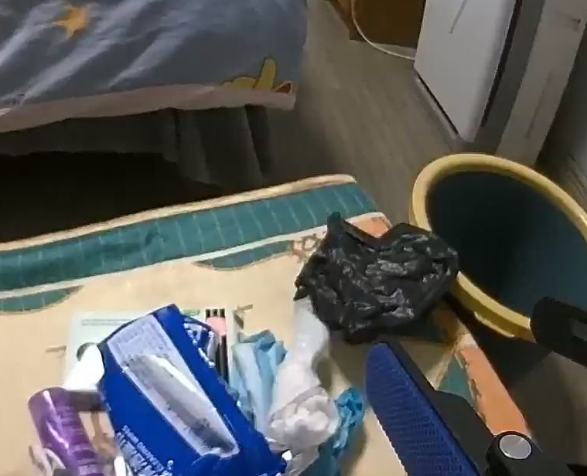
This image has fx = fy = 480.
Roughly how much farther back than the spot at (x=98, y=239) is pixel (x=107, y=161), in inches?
Around 17.5 inches.
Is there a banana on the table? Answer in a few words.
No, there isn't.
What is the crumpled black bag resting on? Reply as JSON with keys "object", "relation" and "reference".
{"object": "crumpled black bag", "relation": "on", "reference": "patterned tablecloth"}
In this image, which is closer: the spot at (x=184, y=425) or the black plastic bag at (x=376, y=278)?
The spot at (x=184, y=425).
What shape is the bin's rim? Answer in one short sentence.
The bin's rim is round.
